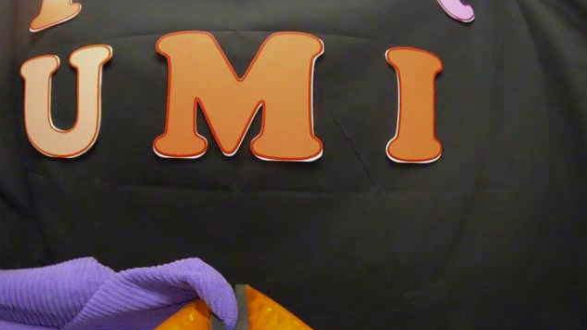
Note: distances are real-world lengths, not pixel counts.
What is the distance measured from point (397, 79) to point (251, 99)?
35.5cm

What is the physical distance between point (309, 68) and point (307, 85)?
0.044m

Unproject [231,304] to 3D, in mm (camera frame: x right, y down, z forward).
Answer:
(-22, 64, 107)

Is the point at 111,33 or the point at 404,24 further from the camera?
the point at 404,24

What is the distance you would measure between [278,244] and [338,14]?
635 millimetres

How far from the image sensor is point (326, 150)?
0.653 metres

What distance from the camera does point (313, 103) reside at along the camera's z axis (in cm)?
63.8

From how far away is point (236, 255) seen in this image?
65.9 cm

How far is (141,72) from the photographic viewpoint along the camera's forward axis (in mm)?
588

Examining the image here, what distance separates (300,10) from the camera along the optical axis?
62.0 centimetres

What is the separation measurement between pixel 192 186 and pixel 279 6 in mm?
524

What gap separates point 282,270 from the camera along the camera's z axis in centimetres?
67.6

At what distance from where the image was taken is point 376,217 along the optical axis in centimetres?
69.0

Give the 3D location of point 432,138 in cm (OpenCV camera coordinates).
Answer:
(35.2, -7.3, 69.0)

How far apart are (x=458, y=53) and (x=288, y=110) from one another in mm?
531

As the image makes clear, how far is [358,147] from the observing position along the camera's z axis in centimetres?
66.3

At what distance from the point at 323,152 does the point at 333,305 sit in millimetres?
454

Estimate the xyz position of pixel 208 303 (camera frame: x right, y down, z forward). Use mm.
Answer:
(-31, 65, 106)

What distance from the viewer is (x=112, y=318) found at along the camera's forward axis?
115 millimetres

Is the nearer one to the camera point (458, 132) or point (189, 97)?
point (189, 97)
